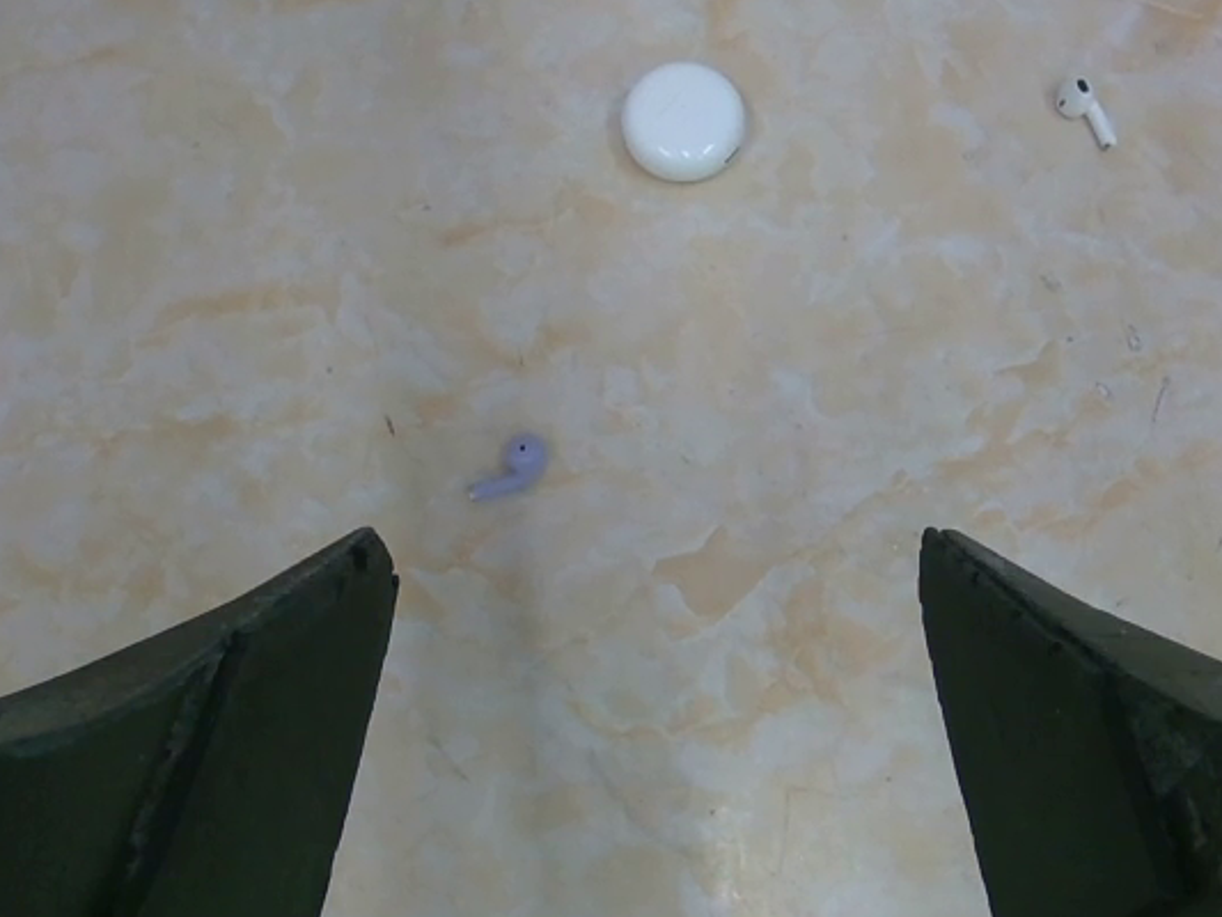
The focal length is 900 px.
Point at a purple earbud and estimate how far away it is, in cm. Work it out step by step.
Location: (526, 455)
Edges: (494, 497), (540, 439)
Span in the image = sqrt((540 - 494)^2 + (497 - 439)^2) = 74 px
Real span: about 2.7 cm
Distance = focal length * real span / span in the image = 900 * 2.7 / 74 = 32.8 cm
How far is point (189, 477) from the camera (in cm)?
34.2
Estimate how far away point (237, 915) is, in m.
0.096
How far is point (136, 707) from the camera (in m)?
0.079
